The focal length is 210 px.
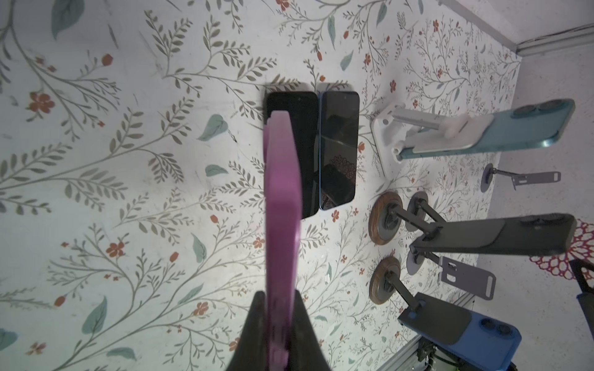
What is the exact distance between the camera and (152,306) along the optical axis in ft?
0.669

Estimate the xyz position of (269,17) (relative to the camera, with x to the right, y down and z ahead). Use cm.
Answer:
(-0.9, -15.8, 21.2)

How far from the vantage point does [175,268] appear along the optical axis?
20.8cm

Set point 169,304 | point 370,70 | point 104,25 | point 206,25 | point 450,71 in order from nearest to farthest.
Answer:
point 104,25
point 206,25
point 169,304
point 370,70
point 450,71

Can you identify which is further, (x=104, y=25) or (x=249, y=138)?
(x=249, y=138)

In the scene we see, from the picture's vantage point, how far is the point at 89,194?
0.165 meters

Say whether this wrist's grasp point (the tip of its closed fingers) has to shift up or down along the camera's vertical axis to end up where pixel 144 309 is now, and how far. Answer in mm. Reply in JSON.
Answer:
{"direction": "down", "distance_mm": 64}

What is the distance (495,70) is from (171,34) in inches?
28.98

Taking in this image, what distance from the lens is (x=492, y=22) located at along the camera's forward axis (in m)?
0.474

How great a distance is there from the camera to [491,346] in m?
0.274

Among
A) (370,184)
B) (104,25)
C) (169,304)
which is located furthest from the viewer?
(370,184)

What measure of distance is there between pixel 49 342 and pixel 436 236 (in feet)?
1.454

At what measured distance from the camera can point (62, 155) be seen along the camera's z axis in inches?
6.01

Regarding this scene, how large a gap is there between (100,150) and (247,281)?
19.3 centimetres

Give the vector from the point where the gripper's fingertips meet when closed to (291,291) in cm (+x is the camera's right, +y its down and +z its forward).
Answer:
(0.4, -2.2, -3.4)

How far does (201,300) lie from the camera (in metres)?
0.229

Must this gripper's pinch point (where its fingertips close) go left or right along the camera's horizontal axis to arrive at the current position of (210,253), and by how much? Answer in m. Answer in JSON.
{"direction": "left", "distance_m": 0.073}

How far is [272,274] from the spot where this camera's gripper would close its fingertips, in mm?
46

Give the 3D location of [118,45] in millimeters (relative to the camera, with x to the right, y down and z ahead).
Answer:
(-122, -99, 158)

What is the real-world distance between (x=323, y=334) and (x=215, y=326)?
0.653 feet

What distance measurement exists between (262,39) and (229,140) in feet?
0.335

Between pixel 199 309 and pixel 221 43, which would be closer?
pixel 221 43

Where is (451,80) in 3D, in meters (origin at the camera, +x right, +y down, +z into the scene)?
(0.349, -0.195, 0.419)

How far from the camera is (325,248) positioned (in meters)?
0.315

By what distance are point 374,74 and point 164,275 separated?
1.176 ft

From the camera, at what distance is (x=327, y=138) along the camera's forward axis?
268 millimetres

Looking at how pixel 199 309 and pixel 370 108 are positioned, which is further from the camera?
pixel 370 108
